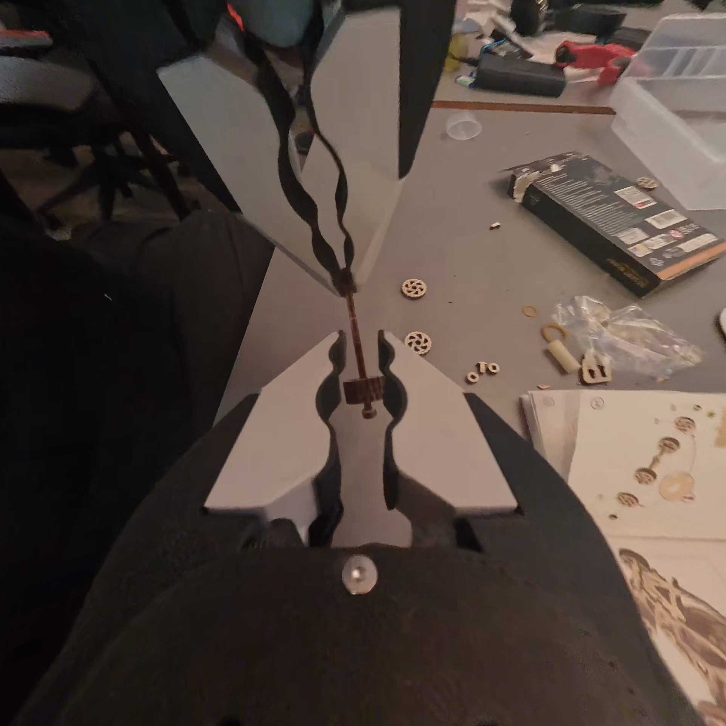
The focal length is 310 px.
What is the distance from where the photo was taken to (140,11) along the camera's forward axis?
0.07 m

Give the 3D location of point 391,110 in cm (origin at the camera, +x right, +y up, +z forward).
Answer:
(0.8, 7.4, 8.9)

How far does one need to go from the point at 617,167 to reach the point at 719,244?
0.564 feet

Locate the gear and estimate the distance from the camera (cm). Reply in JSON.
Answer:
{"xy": [362, 390], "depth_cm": 14.9}

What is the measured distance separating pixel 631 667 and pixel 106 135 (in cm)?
155.2

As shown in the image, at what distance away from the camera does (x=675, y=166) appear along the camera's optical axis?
0.34 meters

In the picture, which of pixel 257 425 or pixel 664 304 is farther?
pixel 664 304

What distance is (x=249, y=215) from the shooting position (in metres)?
0.11

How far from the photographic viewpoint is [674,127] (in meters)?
0.33

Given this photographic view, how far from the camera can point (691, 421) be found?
15.9 centimetres

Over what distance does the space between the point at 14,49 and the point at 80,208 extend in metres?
0.64

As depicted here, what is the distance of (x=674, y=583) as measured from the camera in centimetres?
15.7

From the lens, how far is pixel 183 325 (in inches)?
9.63

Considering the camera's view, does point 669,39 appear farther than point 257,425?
Yes

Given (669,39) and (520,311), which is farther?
(669,39)

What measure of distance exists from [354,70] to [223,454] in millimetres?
105

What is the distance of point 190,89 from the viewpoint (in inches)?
3.20

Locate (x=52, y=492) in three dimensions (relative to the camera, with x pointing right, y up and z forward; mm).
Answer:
(-139, -58, 136)
